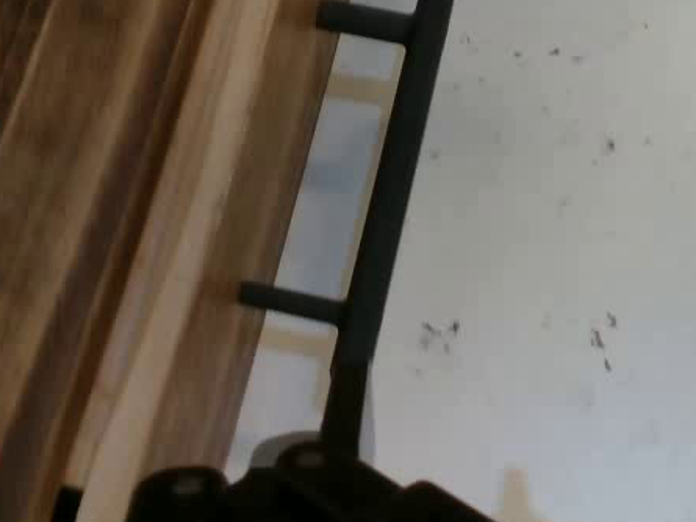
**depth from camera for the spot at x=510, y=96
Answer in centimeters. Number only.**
45.4

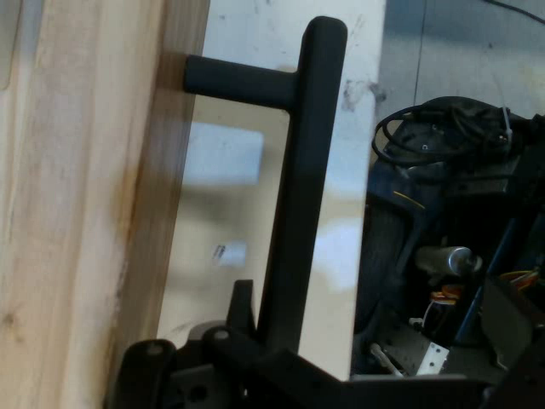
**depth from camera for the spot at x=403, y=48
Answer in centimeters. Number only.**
85.3

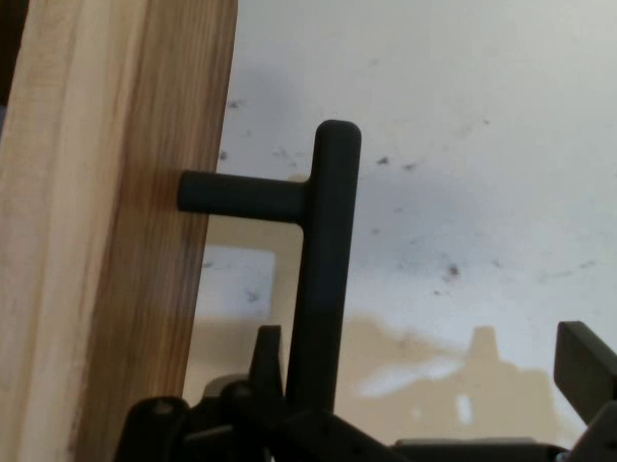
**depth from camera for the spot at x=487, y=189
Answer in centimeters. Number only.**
26.2

